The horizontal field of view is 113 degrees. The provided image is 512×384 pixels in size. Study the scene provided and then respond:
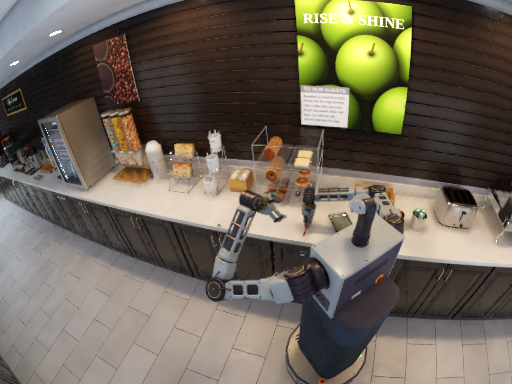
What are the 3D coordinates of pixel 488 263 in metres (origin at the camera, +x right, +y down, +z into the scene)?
(1.526, 0.469, 1.173)

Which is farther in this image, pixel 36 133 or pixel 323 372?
pixel 36 133

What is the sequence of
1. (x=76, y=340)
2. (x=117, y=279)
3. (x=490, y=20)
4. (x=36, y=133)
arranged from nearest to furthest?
1. (x=490, y=20)
2. (x=76, y=340)
3. (x=117, y=279)
4. (x=36, y=133)

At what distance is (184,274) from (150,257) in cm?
40.9

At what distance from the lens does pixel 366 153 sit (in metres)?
1.74

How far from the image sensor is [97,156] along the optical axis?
94.53 inches

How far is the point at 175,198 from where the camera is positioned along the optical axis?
6.789ft

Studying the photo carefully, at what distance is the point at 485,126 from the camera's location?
126.5 centimetres

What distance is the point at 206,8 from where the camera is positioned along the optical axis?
145.6 cm

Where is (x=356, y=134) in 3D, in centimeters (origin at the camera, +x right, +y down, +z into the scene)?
(69.9, -40.0, 168.5)

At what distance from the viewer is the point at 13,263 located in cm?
265.9

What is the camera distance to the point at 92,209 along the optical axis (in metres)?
2.37

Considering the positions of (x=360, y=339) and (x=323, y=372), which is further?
(x=323, y=372)

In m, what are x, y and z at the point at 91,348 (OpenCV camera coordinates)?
(-1.559, 1.484, 1.799)

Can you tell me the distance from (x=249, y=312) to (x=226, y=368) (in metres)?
0.56

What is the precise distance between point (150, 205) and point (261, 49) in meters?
1.47

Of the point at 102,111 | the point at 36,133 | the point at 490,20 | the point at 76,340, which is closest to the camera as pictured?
the point at 490,20

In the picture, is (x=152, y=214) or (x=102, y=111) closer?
(x=152, y=214)

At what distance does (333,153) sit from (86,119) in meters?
2.36

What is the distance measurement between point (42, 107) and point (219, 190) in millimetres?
2984

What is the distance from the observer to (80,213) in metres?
2.54

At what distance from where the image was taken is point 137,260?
8.928 ft

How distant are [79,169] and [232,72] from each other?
5.893 feet
